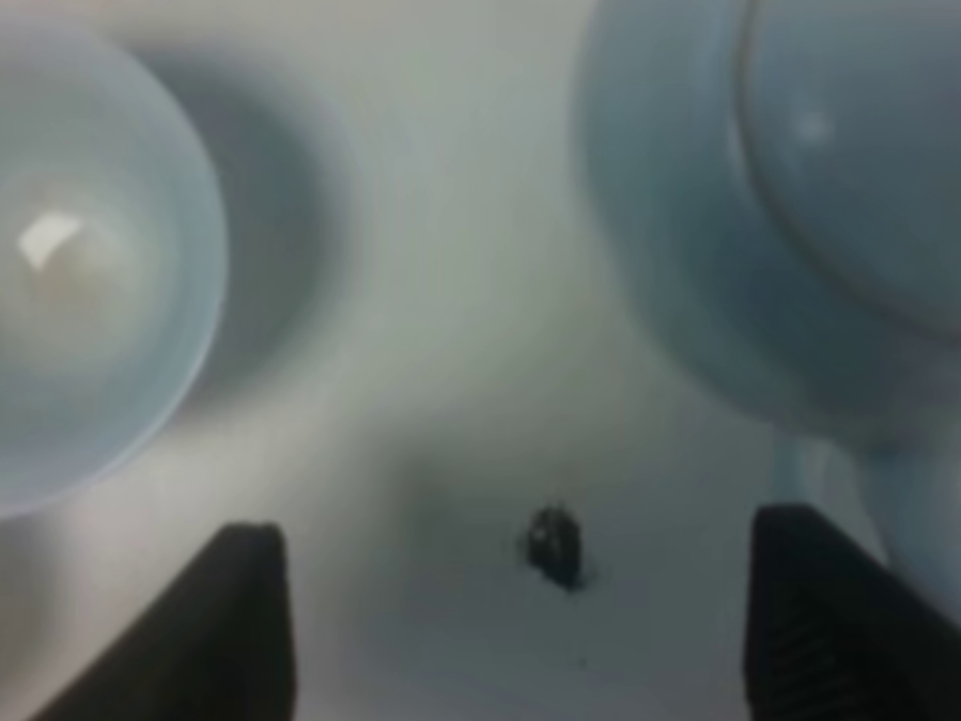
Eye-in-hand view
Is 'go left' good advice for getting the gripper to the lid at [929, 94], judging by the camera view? No
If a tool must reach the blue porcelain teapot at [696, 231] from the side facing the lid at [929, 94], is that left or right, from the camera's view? Right
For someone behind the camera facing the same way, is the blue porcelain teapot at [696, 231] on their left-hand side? No
